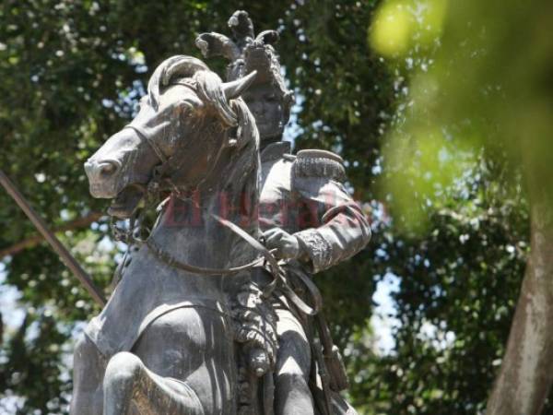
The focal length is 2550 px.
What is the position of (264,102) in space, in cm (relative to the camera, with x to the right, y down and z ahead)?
(-6, -50, 1216)

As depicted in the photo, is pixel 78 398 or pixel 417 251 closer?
pixel 78 398

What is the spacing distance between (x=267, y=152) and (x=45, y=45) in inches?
494

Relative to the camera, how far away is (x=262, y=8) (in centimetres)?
2397

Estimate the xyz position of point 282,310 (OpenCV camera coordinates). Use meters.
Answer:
(0.03, 0.44, 10.95)

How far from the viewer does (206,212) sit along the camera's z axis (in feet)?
33.3

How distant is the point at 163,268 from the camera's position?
9.90 metres

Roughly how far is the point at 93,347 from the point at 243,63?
263 cm

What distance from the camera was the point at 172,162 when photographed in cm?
990

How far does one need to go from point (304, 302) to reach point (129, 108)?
13.2 m

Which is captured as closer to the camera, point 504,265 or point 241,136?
point 241,136

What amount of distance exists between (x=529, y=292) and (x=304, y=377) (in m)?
10.4

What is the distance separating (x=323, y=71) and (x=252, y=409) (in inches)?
517

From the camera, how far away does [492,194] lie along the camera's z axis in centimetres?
2312

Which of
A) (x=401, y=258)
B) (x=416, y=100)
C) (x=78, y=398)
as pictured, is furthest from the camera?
(x=401, y=258)

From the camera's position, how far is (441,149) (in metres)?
21.3

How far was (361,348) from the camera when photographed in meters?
25.6

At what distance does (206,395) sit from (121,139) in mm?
1017

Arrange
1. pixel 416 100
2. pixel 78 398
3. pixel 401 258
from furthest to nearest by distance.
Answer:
1. pixel 401 258
2. pixel 416 100
3. pixel 78 398

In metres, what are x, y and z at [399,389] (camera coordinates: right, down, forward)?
(1.18, 1.74, 24.48)

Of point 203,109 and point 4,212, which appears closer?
point 203,109

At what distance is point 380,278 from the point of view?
79.6ft

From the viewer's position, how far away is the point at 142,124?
9.73m
